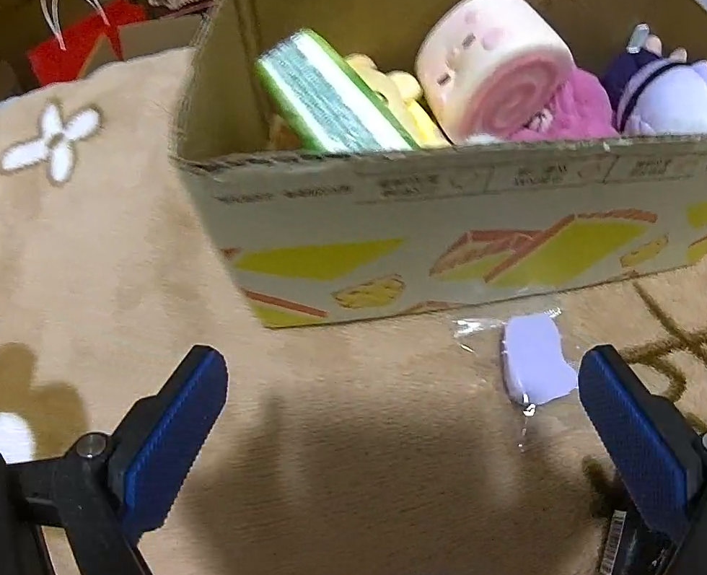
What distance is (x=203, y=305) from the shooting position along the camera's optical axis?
0.206m

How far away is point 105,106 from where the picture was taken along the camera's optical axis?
271mm

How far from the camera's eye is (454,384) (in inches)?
7.36

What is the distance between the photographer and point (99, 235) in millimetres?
225

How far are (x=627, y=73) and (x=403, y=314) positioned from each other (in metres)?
0.182

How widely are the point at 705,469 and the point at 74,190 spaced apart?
31.7 cm

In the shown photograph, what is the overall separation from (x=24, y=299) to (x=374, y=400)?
0.676ft

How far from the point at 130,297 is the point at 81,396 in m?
0.058

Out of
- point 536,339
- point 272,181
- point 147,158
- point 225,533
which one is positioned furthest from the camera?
point 147,158

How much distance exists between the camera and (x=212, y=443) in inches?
7.03

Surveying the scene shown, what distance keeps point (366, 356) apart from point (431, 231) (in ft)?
0.257

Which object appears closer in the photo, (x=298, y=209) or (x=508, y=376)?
(x=298, y=209)

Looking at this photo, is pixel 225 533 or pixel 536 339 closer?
pixel 225 533

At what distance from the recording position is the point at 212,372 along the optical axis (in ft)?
0.352

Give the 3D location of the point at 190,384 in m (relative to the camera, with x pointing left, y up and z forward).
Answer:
(0.038, -0.023, 0.096)

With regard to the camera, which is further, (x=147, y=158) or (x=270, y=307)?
(x=147, y=158)

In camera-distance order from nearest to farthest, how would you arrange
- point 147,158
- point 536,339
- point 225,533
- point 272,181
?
point 272,181 < point 225,533 < point 536,339 < point 147,158

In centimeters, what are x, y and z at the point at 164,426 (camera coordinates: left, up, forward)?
(3.9, -2.9, 8.3)

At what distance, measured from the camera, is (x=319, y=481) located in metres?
0.172

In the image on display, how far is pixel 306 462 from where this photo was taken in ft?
0.575

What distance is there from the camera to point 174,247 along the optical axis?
22.0 cm

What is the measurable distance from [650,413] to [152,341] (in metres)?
0.199

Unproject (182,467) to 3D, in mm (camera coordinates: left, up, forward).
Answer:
(38, -40, 87)
